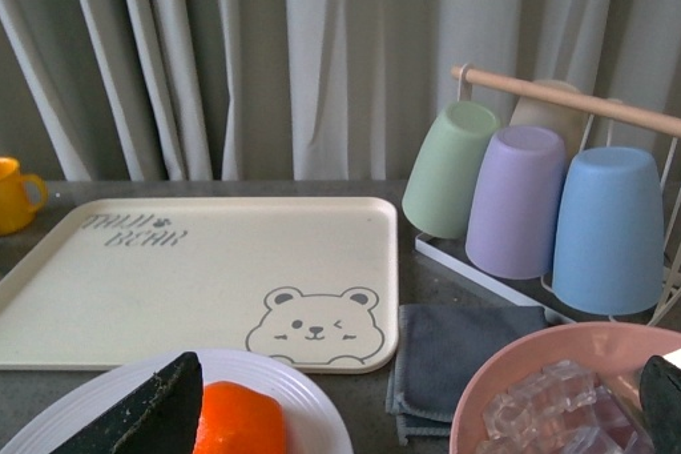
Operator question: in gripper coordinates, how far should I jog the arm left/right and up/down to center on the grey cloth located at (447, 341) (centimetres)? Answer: right 5 / down 21
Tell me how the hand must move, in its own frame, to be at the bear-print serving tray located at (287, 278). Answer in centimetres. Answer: left 10 / down 21 / forward 36
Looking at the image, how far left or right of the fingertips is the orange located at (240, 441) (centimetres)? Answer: left 8
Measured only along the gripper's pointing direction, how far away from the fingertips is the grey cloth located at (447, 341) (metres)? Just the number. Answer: 0.26
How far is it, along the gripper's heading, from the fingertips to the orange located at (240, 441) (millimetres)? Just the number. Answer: 119
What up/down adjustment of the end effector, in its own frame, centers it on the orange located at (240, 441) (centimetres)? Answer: down 16
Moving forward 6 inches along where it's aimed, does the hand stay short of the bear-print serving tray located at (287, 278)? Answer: Yes.
